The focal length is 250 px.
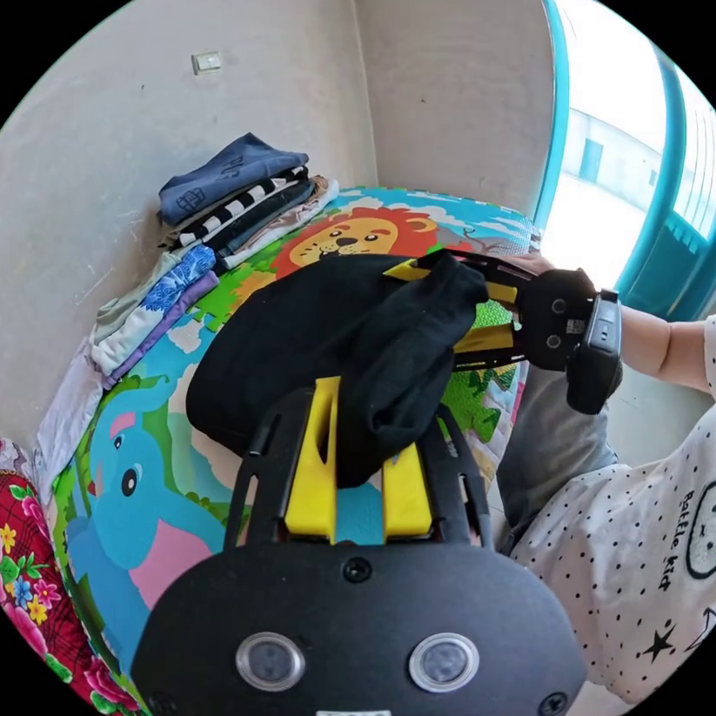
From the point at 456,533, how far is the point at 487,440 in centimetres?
22.0

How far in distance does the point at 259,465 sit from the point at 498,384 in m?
0.288

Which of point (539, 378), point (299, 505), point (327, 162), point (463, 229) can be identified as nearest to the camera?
point (299, 505)

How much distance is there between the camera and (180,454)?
0.888 ft

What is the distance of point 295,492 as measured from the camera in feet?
0.217

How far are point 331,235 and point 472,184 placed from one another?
1.234 meters

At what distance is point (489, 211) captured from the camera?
1.776ft

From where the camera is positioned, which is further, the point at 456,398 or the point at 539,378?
the point at 539,378

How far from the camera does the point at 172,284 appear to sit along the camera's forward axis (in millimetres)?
413

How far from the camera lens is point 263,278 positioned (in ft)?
1.596

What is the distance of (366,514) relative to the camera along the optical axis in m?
0.208

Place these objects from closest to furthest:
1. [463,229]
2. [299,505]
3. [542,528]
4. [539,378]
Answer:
[299,505], [542,528], [539,378], [463,229]

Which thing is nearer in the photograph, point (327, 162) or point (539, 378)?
point (539, 378)

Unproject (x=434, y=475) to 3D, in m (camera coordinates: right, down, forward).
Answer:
(0.025, 0.037, 0.070)

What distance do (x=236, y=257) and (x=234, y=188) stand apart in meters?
0.174

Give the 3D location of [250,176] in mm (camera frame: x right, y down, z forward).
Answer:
(-254, -438, 464)

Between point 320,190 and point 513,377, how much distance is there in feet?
2.340

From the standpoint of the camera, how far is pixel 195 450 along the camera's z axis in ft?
0.892

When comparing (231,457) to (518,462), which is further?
(518,462)

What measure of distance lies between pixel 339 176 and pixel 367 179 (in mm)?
299

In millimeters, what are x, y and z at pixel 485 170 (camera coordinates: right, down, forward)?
(723, -1097, 1071)

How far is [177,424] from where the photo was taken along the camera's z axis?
0.302 metres

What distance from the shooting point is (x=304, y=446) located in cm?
8.2
